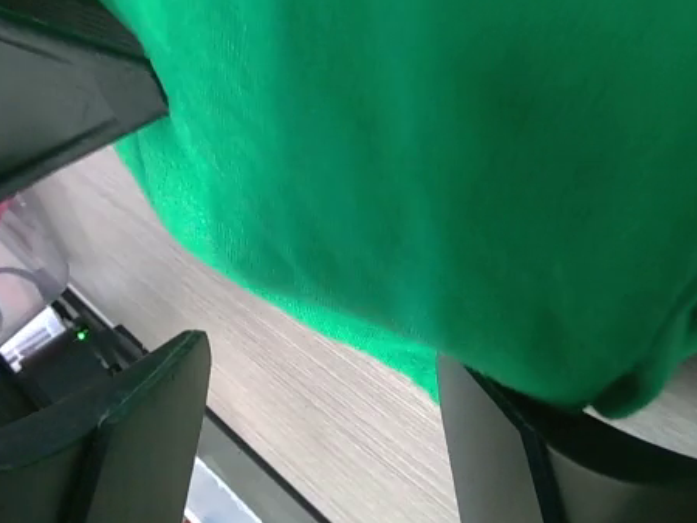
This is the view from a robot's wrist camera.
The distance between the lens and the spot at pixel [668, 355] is 4 in.
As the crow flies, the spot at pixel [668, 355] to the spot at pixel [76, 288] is 19 in.
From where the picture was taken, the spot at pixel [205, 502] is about 25 in away.
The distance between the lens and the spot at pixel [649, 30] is 3 in.
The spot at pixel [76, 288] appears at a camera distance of 19 in.
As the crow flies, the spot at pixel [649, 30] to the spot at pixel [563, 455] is 2 in.
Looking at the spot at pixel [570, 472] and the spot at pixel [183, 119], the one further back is the spot at pixel [183, 119].
